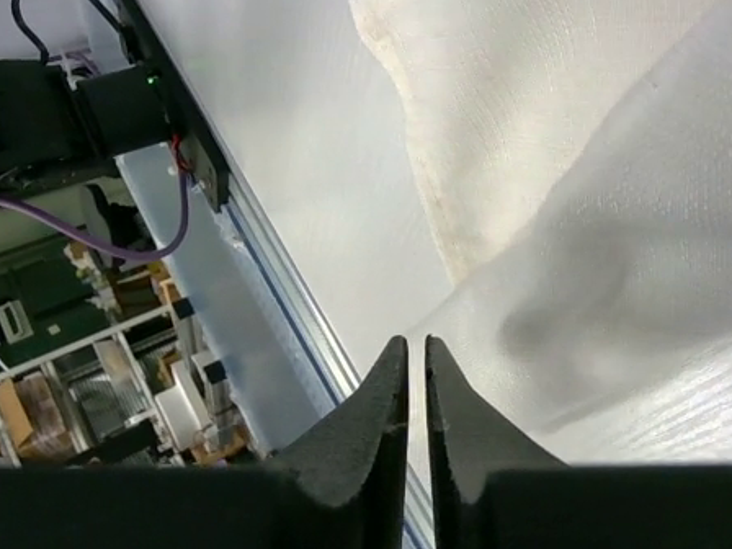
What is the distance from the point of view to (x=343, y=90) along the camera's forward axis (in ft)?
0.885

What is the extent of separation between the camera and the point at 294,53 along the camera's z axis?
299mm

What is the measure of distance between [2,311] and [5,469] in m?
4.800

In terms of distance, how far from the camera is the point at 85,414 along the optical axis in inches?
137.47

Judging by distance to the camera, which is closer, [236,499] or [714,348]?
[236,499]

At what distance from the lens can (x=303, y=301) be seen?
0.455 metres

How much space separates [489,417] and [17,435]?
3692 millimetres

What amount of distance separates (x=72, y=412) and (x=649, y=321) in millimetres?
3670

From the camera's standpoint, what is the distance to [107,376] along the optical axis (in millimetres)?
3616

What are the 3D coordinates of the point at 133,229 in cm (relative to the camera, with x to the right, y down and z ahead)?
(-91.8, -18.0, 261.9)

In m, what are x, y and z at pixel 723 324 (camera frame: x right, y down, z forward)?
(0.079, 0.011, 0.134)

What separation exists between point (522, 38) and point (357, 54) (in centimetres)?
9.7

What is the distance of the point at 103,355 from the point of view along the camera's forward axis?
144.59 inches

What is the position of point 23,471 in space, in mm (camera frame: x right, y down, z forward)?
(-18, 11, 36)

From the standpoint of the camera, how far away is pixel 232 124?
43.3 cm

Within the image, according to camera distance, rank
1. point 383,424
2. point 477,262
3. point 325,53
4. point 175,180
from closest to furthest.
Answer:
point 383,424 → point 477,262 → point 325,53 → point 175,180

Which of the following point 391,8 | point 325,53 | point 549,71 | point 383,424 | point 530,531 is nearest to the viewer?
point 530,531

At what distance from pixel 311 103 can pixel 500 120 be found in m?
0.141

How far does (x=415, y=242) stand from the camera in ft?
0.883

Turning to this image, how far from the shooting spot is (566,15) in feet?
0.490

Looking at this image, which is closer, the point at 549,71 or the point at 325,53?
the point at 549,71
